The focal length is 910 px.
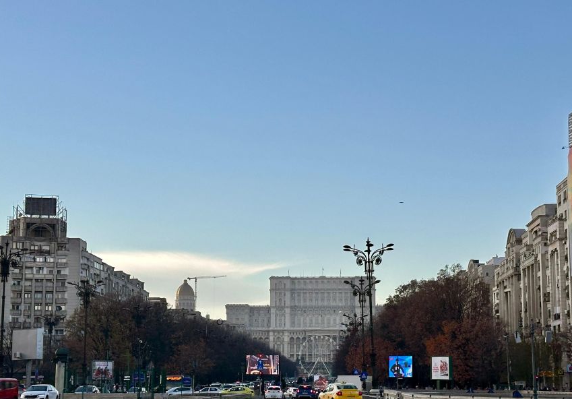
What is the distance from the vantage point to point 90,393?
200 feet

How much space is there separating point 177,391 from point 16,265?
585 inches

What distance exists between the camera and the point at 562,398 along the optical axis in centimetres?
5453

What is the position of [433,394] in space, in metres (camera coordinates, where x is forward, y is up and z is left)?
(60.74, -12.97, -9.81)

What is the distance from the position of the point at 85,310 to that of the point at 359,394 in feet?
103

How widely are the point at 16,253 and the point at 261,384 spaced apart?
28482mm

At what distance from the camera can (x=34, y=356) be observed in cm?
5541

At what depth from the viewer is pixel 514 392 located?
205 ft

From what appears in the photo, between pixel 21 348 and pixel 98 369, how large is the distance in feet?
57.8

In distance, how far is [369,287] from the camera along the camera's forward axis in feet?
234

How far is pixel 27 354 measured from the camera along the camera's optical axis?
5525cm

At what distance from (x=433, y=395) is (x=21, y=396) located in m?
23.7

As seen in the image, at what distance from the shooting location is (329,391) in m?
58.9

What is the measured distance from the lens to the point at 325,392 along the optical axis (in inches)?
2367

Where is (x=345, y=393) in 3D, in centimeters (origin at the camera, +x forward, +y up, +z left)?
(5574, -1183, -362)

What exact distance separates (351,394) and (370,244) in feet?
38.5

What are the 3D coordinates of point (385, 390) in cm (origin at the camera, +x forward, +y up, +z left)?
(6723, -1407, -734)

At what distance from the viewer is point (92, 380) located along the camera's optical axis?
77.4 m
